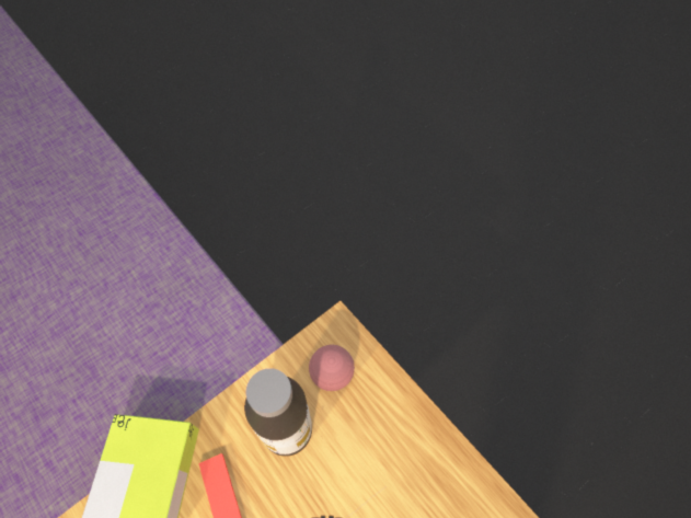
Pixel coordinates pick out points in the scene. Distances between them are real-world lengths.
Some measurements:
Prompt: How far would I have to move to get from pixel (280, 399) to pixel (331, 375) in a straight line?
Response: 12 centimeters.

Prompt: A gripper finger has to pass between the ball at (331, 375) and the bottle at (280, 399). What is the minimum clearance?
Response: 2 centimeters.

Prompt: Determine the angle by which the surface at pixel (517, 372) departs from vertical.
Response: 90°.

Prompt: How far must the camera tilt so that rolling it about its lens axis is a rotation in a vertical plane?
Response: 61°.

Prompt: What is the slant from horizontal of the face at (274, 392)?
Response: 0°.

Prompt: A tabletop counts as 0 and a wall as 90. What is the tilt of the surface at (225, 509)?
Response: 0°.

